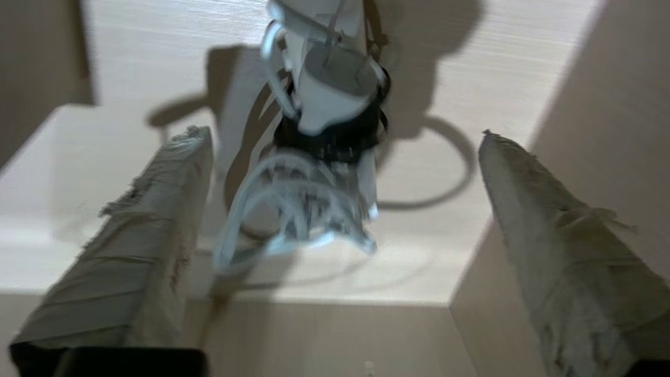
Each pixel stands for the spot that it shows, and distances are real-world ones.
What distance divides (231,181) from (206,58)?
83mm

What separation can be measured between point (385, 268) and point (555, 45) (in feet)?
0.639

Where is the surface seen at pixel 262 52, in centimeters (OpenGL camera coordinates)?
(-3.6, 6.8, -20.5)

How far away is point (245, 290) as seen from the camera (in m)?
0.341

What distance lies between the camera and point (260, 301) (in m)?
0.349

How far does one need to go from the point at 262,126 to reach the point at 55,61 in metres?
0.110

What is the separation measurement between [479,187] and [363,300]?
0.450 feet

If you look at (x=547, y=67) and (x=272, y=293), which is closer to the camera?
(x=547, y=67)

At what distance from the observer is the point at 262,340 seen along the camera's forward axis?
0.324 metres

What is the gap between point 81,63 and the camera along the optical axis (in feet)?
0.690

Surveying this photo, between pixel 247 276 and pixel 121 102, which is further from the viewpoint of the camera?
pixel 247 276

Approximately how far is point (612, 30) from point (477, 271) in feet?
0.613

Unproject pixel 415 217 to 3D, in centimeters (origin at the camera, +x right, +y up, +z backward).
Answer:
(5.7, -2.0, -31.0)

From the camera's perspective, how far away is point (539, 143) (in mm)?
274

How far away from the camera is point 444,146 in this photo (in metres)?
0.275

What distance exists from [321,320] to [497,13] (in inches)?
9.90

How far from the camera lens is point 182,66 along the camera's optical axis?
220 mm

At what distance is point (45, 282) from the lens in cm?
30.9

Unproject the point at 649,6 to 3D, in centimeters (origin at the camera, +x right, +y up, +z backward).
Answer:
(14.9, 8.6, -20.3)

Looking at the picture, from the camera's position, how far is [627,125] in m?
0.219

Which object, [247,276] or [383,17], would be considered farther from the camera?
[247,276]
